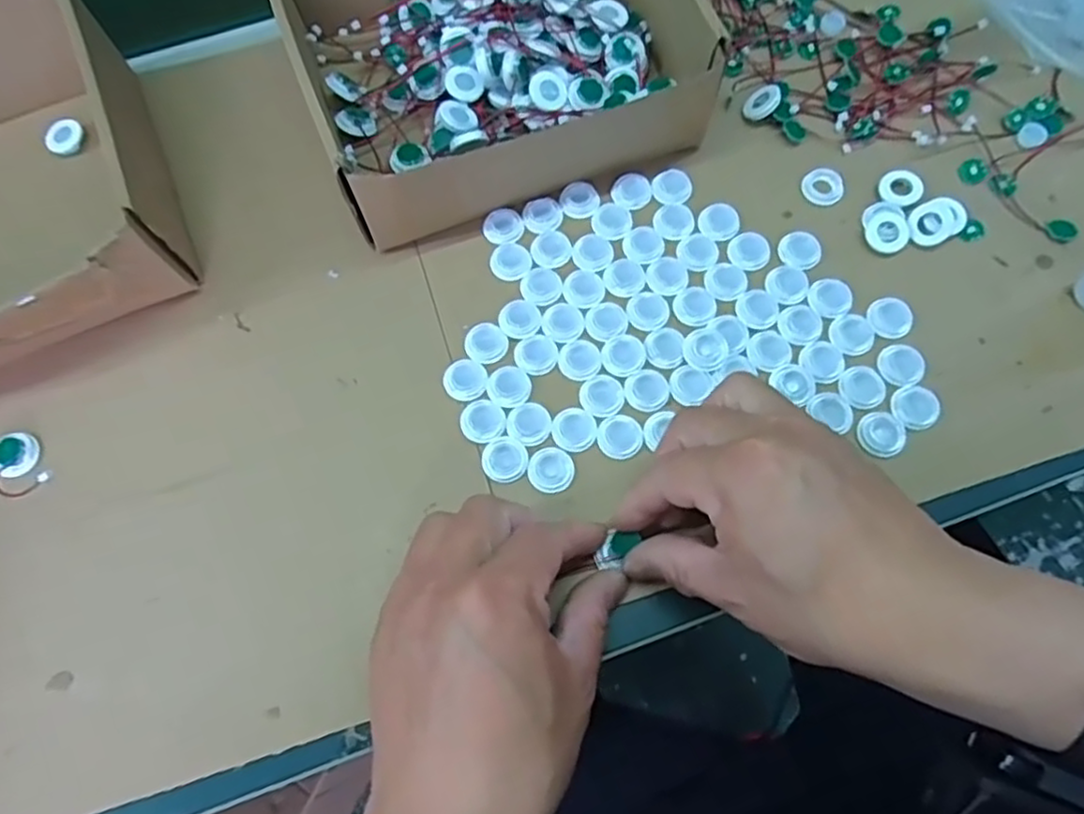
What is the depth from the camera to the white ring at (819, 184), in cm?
39.9
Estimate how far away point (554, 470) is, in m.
0.345
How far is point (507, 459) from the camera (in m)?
0.346
